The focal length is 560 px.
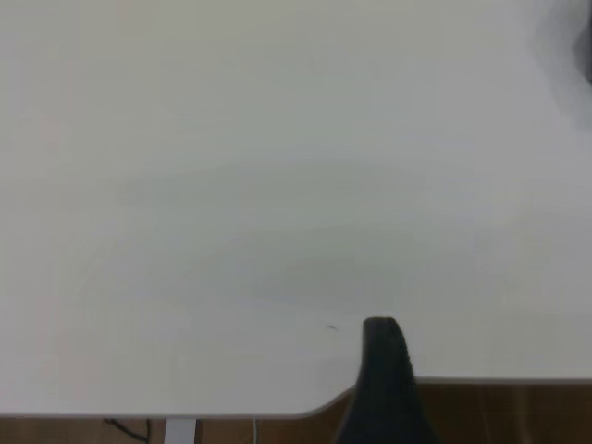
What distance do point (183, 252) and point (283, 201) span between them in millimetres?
80

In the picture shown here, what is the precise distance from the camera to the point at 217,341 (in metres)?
0.36

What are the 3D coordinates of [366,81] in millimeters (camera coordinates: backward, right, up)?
(-468, 53, 121)

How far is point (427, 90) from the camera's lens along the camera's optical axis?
1.507 feet

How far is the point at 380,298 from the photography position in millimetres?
366

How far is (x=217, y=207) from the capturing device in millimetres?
411

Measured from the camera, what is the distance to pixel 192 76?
1.587 ft

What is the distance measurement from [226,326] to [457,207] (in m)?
0.18

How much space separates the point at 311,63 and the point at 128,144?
0.17 meters

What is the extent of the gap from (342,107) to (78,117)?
215mm

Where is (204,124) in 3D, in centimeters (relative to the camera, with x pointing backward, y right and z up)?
(-45.4, -7.8, 8.3)

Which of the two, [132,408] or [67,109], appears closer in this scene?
[132,408]

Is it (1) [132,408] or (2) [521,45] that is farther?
(2) [521,45]

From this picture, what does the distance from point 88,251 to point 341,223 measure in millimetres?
178

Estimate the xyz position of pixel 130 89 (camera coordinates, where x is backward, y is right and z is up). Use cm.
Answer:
(-47.9, -14.4, 11.7)

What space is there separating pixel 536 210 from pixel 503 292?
0.07m

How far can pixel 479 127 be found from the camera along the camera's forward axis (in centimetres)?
43.5

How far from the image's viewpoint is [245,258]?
38.7cm

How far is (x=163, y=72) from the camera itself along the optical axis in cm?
48.8

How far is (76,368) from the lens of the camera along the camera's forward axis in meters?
0.35
